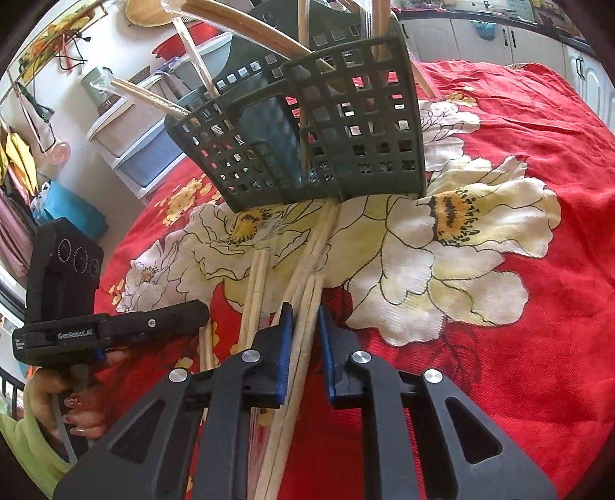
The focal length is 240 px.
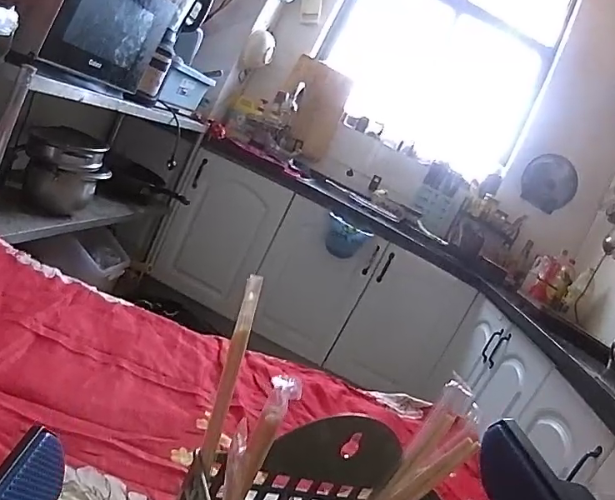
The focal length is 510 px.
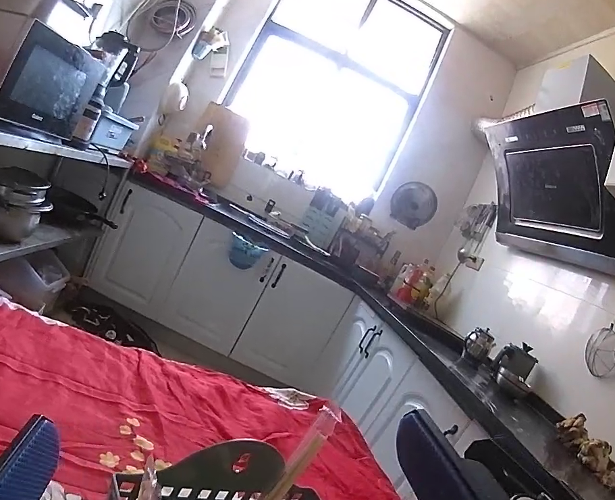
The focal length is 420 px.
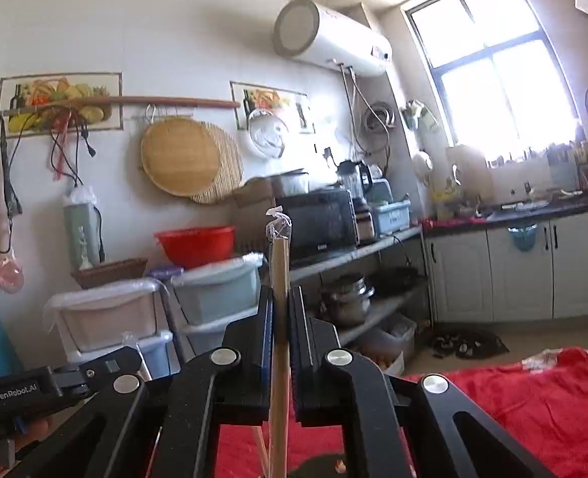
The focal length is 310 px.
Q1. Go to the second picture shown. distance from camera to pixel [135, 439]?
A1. 15.2 inches

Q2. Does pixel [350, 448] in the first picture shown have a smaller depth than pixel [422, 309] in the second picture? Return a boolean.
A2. true

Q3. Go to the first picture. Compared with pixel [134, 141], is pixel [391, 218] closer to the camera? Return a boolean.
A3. true

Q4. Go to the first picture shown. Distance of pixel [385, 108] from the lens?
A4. 4.0 inches

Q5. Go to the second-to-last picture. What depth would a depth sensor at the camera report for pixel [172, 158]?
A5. 87.2 inches

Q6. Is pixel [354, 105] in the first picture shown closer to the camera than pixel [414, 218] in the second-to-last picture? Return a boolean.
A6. true

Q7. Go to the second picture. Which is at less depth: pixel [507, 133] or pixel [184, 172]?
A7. pixel [184, 172]

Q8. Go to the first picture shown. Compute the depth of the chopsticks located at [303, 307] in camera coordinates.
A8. 4.8 inches

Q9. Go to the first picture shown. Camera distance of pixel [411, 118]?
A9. 4.0 inches

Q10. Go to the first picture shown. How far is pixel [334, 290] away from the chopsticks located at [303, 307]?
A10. 0.7 inches

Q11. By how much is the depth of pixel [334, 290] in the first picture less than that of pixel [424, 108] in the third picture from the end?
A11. 94.7 inches

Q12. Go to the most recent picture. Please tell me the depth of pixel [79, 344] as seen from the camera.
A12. 28.3 inches

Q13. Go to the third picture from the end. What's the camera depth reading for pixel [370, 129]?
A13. 99.1 inches

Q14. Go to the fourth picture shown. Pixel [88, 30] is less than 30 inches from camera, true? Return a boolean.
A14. false

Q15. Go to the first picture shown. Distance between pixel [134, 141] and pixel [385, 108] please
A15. 34.7 inches

